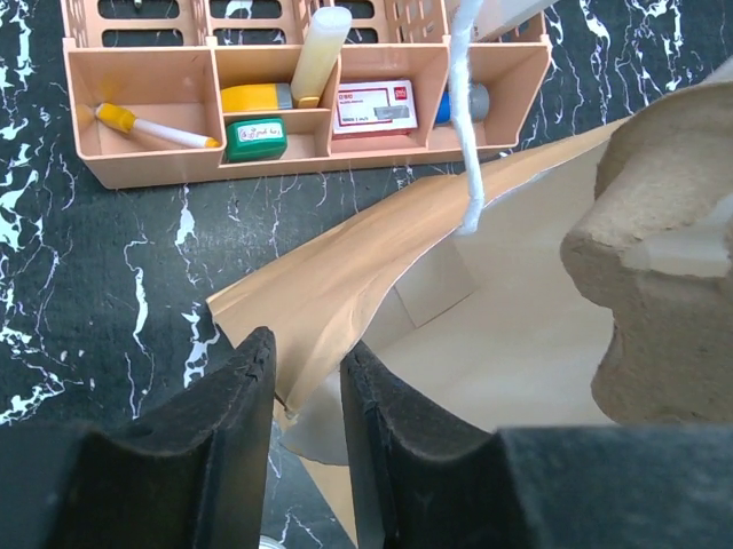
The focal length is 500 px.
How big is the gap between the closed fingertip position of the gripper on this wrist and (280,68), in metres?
0.24

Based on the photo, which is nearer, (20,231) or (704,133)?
(704,133)

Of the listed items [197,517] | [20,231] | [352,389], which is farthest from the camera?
[20,231]

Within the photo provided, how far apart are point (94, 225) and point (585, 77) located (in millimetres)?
464

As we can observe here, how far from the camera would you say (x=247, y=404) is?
3.51 inches

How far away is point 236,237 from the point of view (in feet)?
1.24

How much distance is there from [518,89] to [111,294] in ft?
1.15

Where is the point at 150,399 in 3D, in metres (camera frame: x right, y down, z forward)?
(-0.161, 0.093, 0.353)

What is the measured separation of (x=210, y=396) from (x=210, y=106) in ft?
0.94

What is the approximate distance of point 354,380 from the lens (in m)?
0.10

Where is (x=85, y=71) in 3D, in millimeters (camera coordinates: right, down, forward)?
(-172, -125, 286)

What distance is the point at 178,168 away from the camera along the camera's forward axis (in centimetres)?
31.6

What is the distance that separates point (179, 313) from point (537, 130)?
360mm

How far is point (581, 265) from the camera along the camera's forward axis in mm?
133

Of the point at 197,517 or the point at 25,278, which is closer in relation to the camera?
the point at 197,517

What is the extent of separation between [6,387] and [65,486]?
1.237 ft

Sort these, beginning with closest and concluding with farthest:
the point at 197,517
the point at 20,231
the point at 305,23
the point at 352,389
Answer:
the point at 197,517
the point at 352,389
the point at 20,231
the point at 305,23

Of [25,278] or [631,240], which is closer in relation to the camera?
[631,240]

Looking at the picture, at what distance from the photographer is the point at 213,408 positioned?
3.28 inches

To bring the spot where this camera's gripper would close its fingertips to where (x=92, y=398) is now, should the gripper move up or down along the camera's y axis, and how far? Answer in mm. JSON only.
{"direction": "down", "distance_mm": 71}

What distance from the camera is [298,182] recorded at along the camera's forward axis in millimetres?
397

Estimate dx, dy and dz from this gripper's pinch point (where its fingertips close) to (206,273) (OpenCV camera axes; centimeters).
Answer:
(-10.4, -2.0, 22.2)

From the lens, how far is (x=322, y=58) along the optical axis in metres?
0.30

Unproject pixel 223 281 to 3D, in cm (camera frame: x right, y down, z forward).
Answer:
(-11.0, 0.6, 37.4)

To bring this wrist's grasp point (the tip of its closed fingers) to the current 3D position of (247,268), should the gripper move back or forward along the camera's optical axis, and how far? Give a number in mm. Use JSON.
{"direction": "forward", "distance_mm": 233}

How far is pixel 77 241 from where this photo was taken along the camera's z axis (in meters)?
0.34

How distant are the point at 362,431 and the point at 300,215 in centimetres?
32.5
